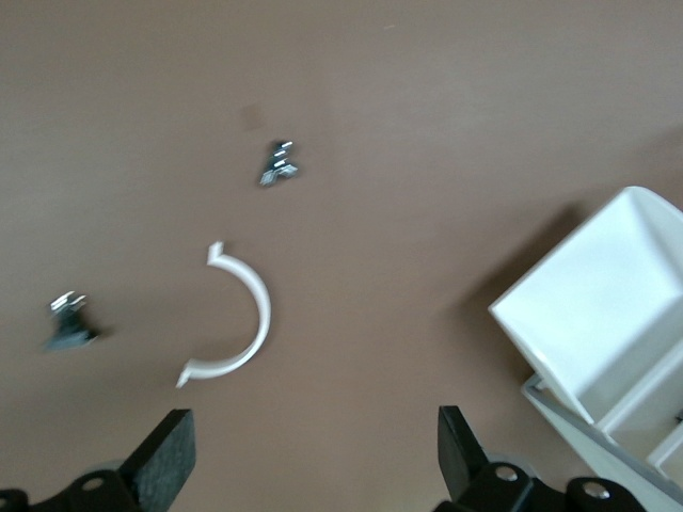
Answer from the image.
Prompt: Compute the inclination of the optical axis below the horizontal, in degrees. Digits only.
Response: 78

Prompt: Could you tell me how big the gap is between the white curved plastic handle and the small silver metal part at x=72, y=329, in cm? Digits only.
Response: 11.2

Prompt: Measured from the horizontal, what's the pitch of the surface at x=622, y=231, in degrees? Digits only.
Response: 3

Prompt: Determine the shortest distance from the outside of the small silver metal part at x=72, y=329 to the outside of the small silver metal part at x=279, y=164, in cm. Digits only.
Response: 26.7

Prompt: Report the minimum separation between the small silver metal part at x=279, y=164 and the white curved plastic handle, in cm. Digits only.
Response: 9.2

